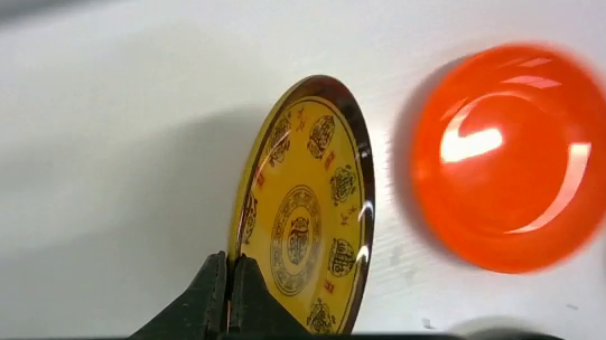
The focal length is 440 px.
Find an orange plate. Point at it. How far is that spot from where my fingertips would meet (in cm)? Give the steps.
Where the fingertips would meet: pixel (235, 267), depth ≈ 14.9 cm
Orange plate: pixel (511, 167), depth ≈ 30.7 cm
Forward = object depth − fingertip depth = 30.7 − 14.9 = 15.8 cm
Right of the fingertips ≈ 18.7 cm
Down from the fingertips ≈ -5.1 cm
Straight-line distance = √(forward² + right² + down²) = √(15.8² + 18.7² + (-5.1)²) = 25.0 cm
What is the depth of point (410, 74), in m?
0.300
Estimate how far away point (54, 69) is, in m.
0.283
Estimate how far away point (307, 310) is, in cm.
21.2
